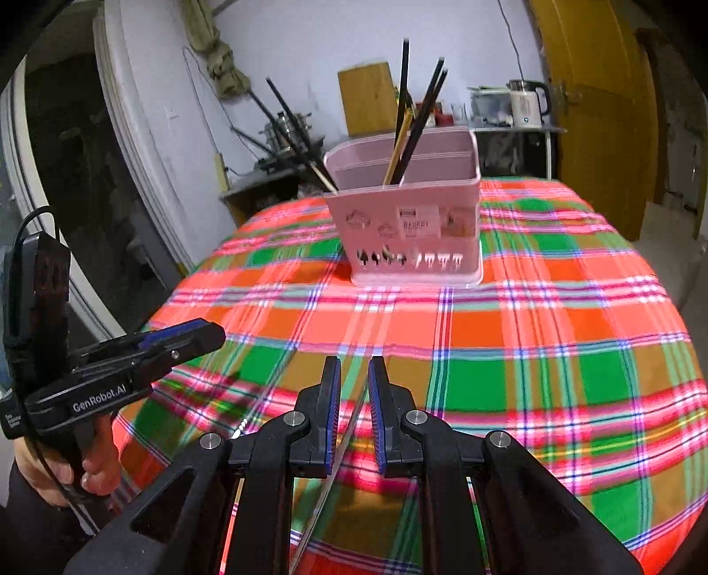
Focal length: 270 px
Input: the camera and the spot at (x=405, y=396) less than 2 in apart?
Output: nope
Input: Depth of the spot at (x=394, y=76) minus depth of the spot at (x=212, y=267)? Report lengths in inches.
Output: 28.0
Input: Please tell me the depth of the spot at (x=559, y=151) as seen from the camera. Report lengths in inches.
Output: 37.1
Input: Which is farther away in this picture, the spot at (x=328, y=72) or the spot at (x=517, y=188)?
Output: spot at (x=328, y=72)
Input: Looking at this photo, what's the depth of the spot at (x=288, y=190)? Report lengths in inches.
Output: 56.5
